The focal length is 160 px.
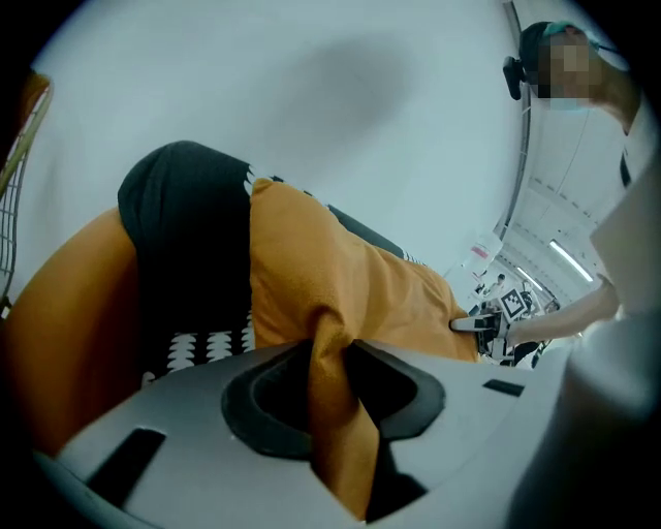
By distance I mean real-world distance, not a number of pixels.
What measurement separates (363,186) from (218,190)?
1.107 feet

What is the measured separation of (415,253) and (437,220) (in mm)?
208

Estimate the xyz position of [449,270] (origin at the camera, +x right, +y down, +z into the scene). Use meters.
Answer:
(1.202, 0.109, 1.364)

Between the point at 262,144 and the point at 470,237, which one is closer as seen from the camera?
the point at 262,144

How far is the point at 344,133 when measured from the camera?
292 mm

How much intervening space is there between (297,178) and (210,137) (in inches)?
7.25

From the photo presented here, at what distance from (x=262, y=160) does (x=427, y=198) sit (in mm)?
611

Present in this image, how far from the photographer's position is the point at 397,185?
1.472 ft

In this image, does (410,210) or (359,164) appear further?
(410,210)

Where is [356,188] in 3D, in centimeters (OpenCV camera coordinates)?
(6.8, -18.7, 38.9)

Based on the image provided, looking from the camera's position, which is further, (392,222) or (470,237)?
(470,237)

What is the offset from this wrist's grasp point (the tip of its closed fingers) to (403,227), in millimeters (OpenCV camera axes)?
(282, -181, 482)

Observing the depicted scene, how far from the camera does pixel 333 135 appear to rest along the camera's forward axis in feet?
0.933

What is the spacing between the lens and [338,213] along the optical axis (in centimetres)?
36.8

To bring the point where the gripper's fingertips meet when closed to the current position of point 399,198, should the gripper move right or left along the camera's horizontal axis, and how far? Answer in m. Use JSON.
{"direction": "right", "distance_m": 0.222}

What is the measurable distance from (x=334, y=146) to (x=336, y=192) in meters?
0.109

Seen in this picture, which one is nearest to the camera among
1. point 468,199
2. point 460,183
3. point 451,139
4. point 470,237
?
point 451,139

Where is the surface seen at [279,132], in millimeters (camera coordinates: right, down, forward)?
(-96, -235, 236)

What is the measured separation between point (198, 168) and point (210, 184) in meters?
0.031

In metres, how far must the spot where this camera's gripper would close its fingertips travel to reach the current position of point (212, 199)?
0.240

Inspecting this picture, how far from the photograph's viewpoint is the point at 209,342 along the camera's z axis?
235 millimetres

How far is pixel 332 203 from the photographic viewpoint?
380 millimetres

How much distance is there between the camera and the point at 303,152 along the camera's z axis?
27.9 cm

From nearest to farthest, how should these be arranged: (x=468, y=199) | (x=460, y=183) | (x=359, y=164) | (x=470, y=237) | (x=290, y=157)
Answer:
(x=290, y=157) < (x=359, y=164) < (x=460, y=183) < (x=468, y=199) < (x=470, y=237)

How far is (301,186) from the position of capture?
31.8 cm

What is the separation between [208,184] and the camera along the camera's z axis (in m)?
0.180
